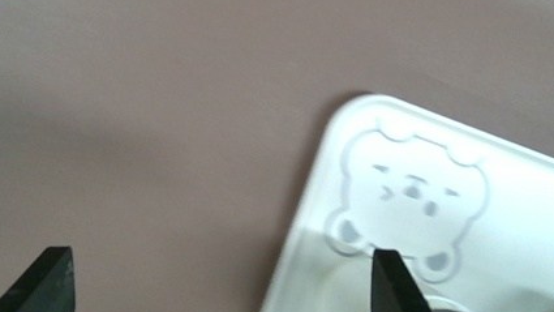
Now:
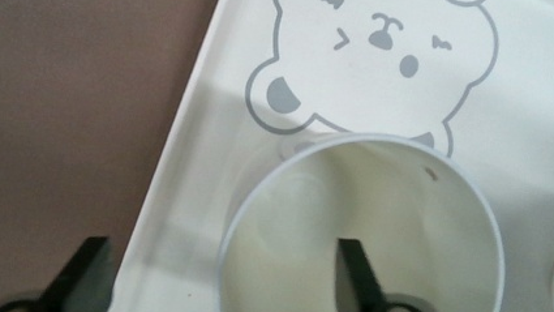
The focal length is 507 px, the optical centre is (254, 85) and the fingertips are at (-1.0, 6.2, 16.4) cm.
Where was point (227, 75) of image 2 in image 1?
[314, 220]
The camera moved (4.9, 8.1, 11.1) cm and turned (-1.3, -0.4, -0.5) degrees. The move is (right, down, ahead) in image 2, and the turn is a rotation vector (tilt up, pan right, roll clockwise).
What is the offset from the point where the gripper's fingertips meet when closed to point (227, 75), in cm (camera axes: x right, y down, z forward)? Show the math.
In image 1: (314, 220)
Lens distortion: small
With the camera's turn undone = (314, 220) rotated by (1.3, 0.4, 0.5) degrees = (316, 208)
Shift in y = 208 - 75 = 133 px
Pixels from centre = 208 - 85 = 123 px
Depth = (focal length * move down - pixels from centre * move ahead) / shift = (507 * 8.1 - 123 * 11.1) / 133 = (4106.7 - 1365.3) / 133 = 2741.4 / 133 = 20.6 cm
Right of the camera = (x - centre x) * depth / focal length = (227 - 254) * 20.6 / 507 = -1.1 cm
Down from the camera = (y - centre y) * depth / focal length = (75 - 85) * 20.6 / 507 = -0.4 cm
Offset = (right, down, depth) - fingertips = (-1.1, -0.4, 20.6) - (-1.0, 6.2, 16.4) = (-0.1, -6.6, 4.2) cm
If I closed now, would that point be between the fingertips? no
